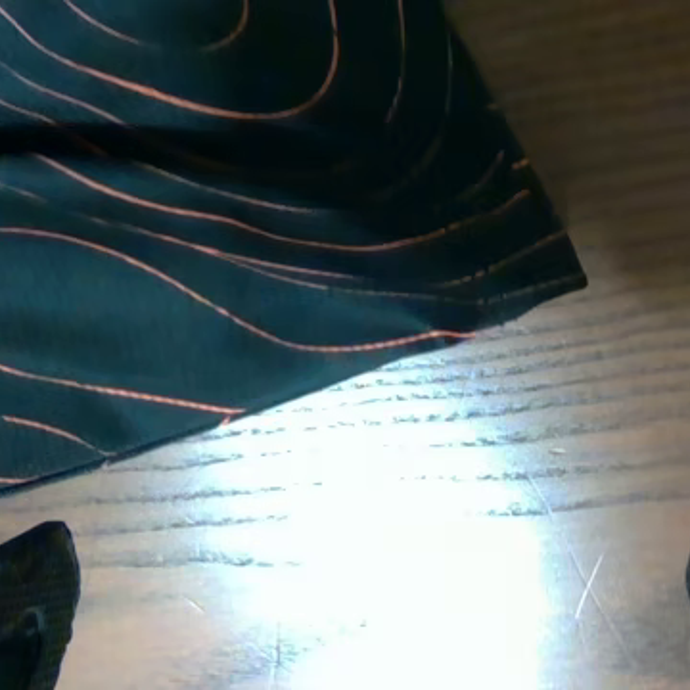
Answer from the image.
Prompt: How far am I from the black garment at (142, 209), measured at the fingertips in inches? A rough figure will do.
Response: 4 inches.

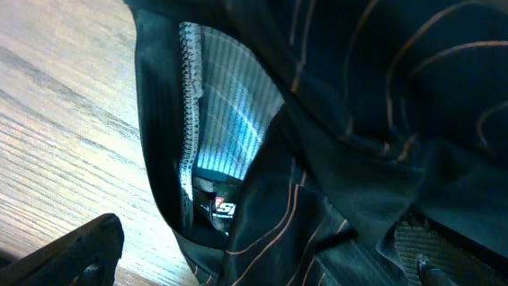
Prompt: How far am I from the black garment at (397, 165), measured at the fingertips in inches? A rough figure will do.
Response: 2 inches.

